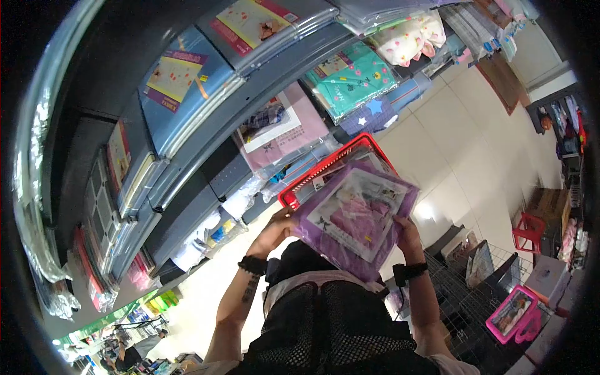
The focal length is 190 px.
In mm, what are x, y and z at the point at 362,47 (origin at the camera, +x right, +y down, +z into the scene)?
(225, -534, 557)

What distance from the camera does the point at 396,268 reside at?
0.464m

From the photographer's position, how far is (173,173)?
0.366 m

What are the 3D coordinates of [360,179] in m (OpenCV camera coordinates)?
(0.188, -0.029, 0.612)

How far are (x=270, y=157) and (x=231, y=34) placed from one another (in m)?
0.410

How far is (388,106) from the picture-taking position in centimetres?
83.4

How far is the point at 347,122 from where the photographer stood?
0.871m

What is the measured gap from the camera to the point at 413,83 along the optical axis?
3.163ft

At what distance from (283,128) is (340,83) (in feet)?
0.810

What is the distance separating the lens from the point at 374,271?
0.442 m

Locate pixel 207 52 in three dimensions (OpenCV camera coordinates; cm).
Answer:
(-20.0, -28.5, 29.0)

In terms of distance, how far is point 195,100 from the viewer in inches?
11.70

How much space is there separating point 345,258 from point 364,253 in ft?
0.173

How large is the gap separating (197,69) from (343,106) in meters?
0.447

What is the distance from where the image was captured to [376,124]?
33.48 inches

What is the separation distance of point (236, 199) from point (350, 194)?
0.653m

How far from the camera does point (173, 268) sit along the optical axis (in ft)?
3.864
